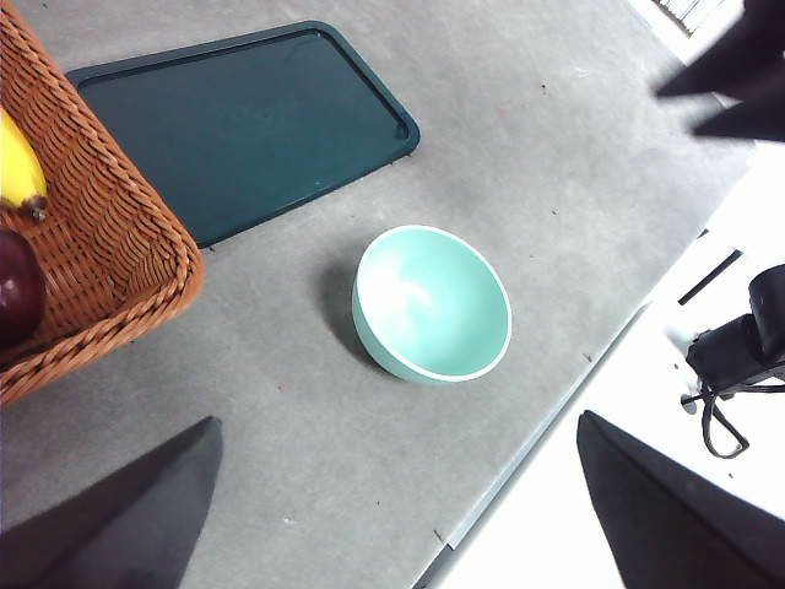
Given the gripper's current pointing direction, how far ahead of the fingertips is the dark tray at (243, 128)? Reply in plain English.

The forward distance from the fingertips along the gripper's pointing direction to the dark tray at (243, 128) is 36 cm.

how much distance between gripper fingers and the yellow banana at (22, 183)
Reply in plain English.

From the end effector fingertips to the yellow banana at (22, 183) it is 29 cm.

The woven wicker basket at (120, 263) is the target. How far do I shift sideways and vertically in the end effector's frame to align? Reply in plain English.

To center the woven wicker basket at (120, 263) on the tool axis, the gripper moves 17 cm left and 3 cm down.

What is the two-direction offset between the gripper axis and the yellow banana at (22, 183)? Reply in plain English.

In the tool frame, pointing the fingers straight at the yellow banana at (22, 183) calls for a shift of 21 cm left and 2 cm up.

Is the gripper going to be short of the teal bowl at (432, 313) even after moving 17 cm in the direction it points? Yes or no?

Yes.

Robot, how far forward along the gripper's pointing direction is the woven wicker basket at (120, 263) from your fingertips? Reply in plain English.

Projected onto the approach axis, the distance from the fingertips to the woven wicker basket at (120, 263) comes to 22 cm.

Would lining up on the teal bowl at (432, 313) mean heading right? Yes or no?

Yes.

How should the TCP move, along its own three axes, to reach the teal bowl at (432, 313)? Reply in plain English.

The hand-frame displacement from the fingertips to the teal bowl at (432, 313) is 2 cm right, 10 cm down and 31 cm forward.

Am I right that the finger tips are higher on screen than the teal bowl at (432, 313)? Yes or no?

No.

